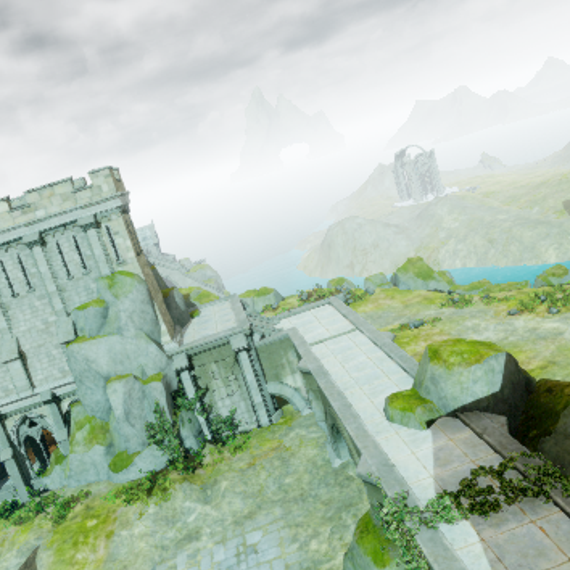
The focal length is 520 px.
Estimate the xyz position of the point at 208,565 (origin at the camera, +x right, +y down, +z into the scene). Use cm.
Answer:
(-325, 1141, 2190)

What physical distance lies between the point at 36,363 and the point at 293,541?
1687 cm

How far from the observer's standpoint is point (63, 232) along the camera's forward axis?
1086 inches

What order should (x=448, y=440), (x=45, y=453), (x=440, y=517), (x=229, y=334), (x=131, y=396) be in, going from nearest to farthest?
(x=440, y=517) → (x=448, y=440) → (x=131, y=396) → (x=229, y=334) → (x=45, y=453)

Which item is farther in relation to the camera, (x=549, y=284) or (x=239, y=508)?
(x=549, y=284)

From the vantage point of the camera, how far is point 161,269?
237ft

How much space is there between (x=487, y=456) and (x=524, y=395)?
3.91 metres

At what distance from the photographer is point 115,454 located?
28248mm

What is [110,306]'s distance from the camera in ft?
91.6

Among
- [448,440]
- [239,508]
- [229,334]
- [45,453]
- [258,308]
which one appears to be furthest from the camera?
[258,308]

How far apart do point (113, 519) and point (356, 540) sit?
13320 mm

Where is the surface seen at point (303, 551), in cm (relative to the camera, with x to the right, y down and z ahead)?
(61, 1040, 2131)

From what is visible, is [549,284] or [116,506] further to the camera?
[549,284]

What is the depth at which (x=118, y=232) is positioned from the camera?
2817 centimetres

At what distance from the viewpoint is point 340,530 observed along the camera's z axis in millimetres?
21816

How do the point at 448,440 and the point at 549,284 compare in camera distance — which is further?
the point at 549,284

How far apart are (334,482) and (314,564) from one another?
4.70m

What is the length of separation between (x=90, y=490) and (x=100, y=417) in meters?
3.67

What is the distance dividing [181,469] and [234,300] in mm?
12253

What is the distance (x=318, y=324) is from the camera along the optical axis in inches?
1230

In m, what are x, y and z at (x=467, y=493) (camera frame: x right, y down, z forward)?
(4.74, 5.44, 14.51)

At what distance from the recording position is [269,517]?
2370 centimetres

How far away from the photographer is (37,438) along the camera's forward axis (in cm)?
2957
